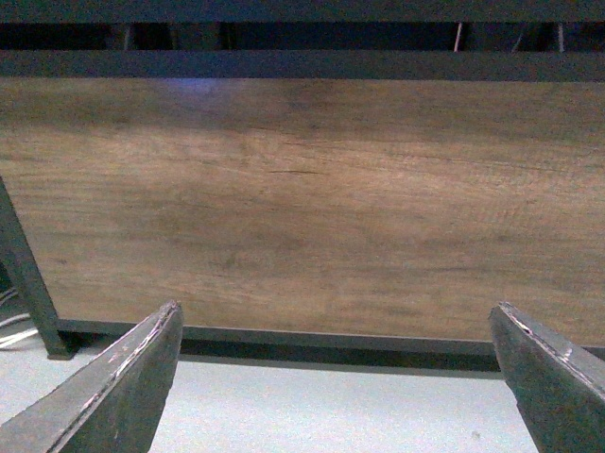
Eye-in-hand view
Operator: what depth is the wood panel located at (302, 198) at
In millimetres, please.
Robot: 498 millimetres
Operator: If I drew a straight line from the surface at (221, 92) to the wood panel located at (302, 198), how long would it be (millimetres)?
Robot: 163 millimetres
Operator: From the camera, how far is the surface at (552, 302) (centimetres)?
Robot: 54.2 centimetres
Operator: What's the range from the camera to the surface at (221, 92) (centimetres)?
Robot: 43.6 centimetres
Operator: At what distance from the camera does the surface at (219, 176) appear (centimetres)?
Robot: 49.0 centimetres
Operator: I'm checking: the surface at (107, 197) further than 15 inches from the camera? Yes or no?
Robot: yes
